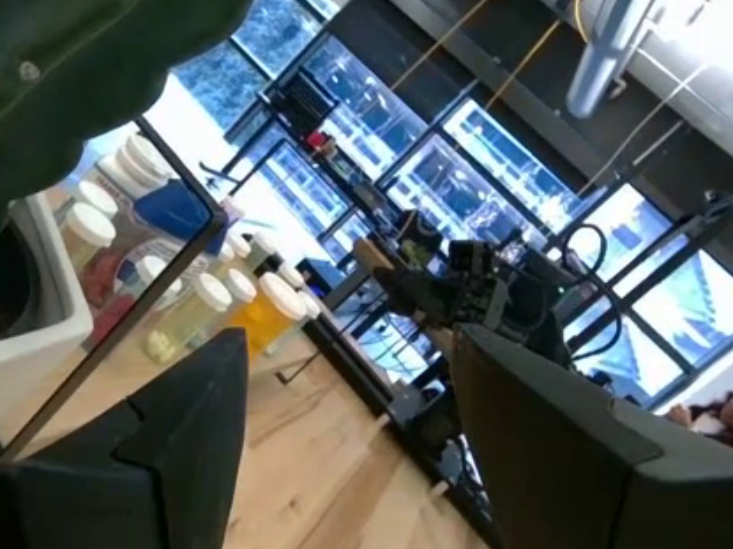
Question: How far does the cap near (x=85, y=219) sit to either side of the jaws?
Answer: Probably 11.8 centimetres to the left.

Question: How far away along the pointing direction is the cap near (x=85, y=219) from the gripper fingertips?
Answer: Roughly 18.1 centimetres.

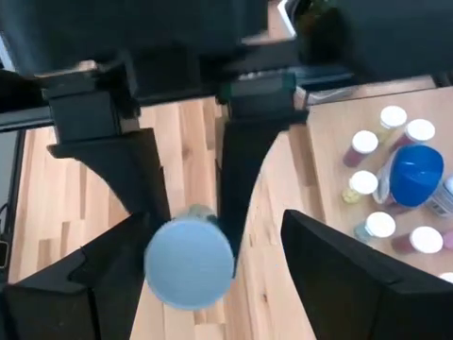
Question: How far does the bottle near (x=378, y=226) sit to either side of the jaws?
Answer: Probably 19.0 centimetres to the right.

Question: How far away along the pointing direction is the bottle near (x=378, y=226) from the gripper fingertips?
Answer: Roughly 18.5 centimetres.

